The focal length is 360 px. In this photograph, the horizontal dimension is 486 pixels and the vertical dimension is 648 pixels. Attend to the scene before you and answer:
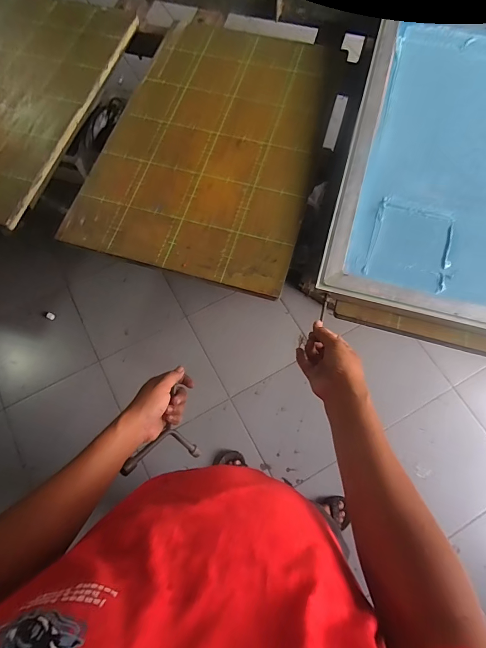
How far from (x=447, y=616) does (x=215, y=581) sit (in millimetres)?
187

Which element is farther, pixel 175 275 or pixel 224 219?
pixel 175 275

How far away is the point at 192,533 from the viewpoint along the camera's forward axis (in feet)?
0.924

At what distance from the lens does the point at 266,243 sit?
0.590 meters

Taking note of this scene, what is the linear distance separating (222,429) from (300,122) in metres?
1.063

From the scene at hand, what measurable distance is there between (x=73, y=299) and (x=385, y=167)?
141.1 centimetres

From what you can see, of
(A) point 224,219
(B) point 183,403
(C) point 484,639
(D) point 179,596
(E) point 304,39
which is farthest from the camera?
(E) point 304,39

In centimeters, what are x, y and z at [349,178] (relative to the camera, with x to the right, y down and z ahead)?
(17.8, -24.1, 59.2)

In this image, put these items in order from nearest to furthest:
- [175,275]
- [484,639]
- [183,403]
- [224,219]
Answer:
[484,639], [183,403], [224,219], [175,275]

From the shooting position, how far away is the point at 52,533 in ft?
1.262

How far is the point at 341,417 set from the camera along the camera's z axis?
44.0 centimetres

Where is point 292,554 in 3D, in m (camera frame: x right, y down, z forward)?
(0.040, 0.185, 0.287)

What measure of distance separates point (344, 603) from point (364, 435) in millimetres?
165

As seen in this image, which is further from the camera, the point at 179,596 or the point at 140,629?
the point at 179,596

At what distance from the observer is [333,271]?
0.545 meters

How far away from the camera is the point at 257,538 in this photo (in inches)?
11.39

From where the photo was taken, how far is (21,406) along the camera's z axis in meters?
1.452

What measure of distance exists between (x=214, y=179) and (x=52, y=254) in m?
1.296

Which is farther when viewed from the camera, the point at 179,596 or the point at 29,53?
the point at 29,53

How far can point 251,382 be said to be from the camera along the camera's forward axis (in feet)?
4.719

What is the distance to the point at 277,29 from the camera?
2.536 ft

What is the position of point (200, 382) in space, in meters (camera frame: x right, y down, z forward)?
(-0.174, 0.242, 1.469)

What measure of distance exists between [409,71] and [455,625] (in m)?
0.825
